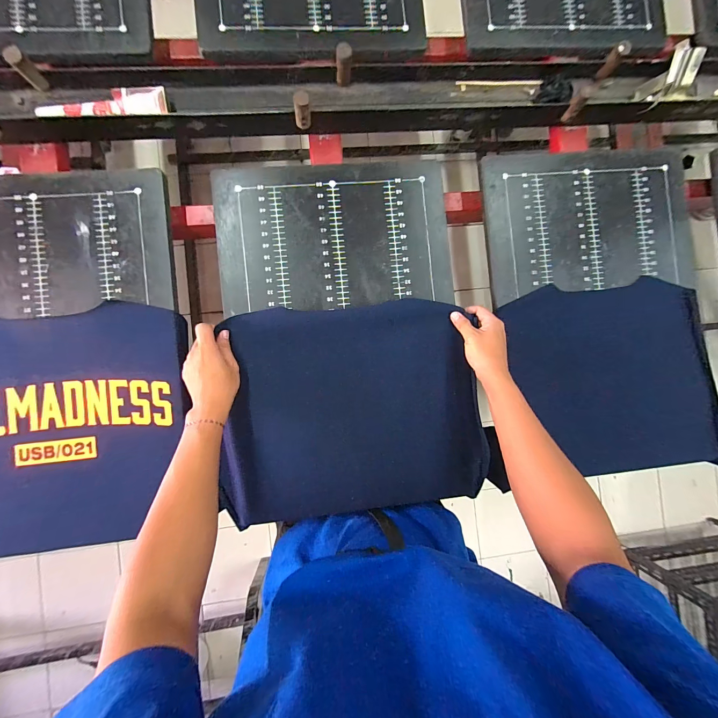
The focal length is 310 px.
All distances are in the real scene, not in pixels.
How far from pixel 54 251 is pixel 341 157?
1.660 feet

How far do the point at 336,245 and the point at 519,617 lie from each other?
53.2 cm

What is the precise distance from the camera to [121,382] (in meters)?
0.506

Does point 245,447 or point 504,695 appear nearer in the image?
point 504,695

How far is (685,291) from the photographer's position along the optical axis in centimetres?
57.3

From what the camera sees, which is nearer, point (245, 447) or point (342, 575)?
point (342, 575)

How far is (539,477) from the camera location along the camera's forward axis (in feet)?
1.315

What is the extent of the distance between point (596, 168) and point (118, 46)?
0.868m

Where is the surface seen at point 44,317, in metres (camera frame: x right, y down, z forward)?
(-0.499, -0.066, 0.492)

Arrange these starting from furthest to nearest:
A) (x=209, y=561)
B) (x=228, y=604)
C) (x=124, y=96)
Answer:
1. (x=228, y=604)
2. (x=124, y=96)
3. (x=209, y=561)

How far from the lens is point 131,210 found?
20.20 inches

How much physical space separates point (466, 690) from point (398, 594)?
4.44 inches

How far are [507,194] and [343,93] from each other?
340 mm

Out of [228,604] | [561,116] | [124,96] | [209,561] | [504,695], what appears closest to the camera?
[504,695]

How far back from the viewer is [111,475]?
1.625ft

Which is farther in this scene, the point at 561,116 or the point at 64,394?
the point at 561,116

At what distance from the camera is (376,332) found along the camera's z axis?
0.552 m

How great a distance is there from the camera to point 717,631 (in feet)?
3.521

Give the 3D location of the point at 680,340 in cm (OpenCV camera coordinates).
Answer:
(62.1, -3.6, 60.3)

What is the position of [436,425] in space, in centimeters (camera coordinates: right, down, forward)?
(13.9, 11.9, 55.8)

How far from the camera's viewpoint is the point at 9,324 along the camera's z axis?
0.501m

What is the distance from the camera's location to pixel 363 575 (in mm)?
367

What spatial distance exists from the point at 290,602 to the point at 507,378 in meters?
0.399
